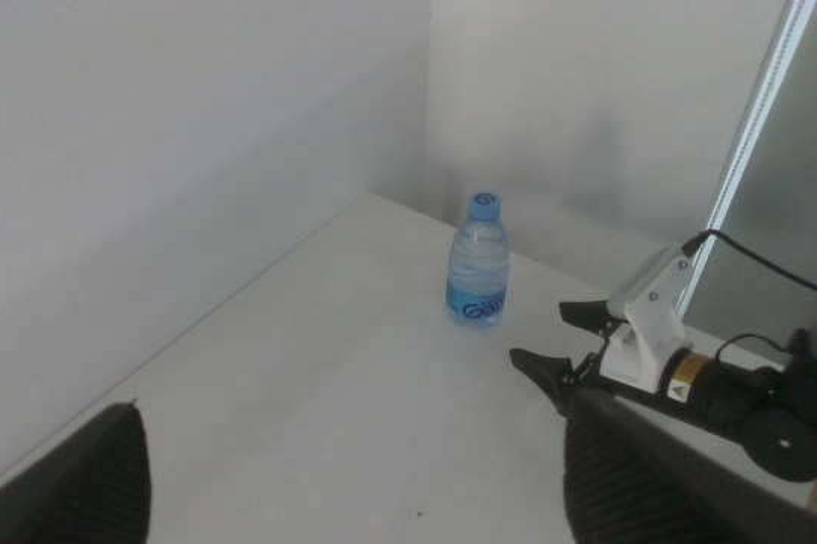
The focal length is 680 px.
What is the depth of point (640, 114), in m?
0.812
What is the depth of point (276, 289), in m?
0.845
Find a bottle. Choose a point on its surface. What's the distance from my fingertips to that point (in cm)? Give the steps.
Where the fingertips would meet: pixel (361, 439), depth ~ 11.9 cm
Bottle: pixel (478, 248), depth ~ 68.9 cm
Forward = object depth - fingertip depth = 68.9 - 11.9 = 57.0 cm
Right of the fingertips ~ 13.6 cm
Down from the fingertips ~ -5.6 cm
Distance = sqrt(forward**2 + right**2 + down**2) = sqrt(57.0**2 + 13.6**2 + (-5.6)**2) = 58.9 cm
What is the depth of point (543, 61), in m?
0.856
